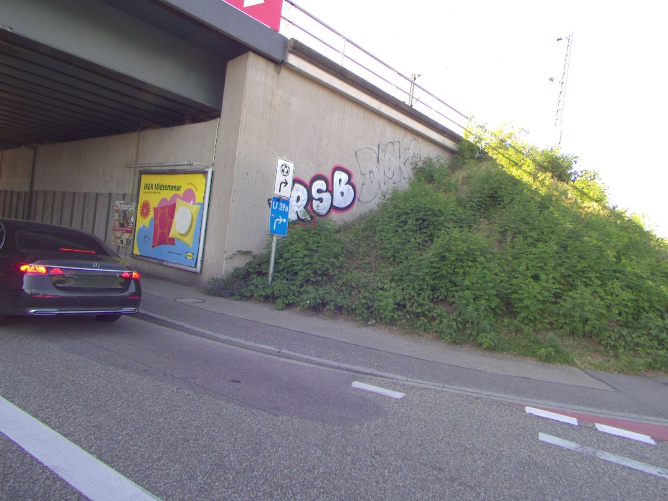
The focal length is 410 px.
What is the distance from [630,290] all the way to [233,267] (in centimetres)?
926

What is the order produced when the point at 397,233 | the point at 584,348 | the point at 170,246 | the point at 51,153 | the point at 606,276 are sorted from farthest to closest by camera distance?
the point at 51,153
the point at 170,246
the point at 397,233
the point at 606,276
the point at 584,348

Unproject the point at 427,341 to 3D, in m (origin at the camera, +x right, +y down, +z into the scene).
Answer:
(1.82, 1.70, 7.94)

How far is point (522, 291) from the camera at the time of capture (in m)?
8.61

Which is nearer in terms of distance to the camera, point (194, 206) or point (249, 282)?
point (249, 282)

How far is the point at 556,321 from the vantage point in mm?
8131

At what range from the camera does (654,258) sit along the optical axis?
10.4m

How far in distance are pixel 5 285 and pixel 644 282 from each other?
38.4 ft

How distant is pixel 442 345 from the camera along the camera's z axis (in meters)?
7.76

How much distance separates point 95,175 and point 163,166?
20.0 feet

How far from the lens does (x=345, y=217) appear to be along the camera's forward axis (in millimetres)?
13642

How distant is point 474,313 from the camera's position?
7.52m

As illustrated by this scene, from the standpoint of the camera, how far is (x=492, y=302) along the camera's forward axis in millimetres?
8384

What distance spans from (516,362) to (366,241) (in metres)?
5.67

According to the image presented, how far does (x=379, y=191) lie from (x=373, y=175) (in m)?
0.64

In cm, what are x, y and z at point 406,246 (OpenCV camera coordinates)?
(187, -9, 1068)

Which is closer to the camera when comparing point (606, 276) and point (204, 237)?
point (606, 276)

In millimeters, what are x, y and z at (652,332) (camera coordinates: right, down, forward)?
(6177, 1529, 7836)

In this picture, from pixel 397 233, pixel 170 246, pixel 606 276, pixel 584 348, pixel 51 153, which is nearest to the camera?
pixel 584 348

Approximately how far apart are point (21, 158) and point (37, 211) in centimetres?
401

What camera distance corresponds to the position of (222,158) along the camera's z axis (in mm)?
11054

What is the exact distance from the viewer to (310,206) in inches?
494
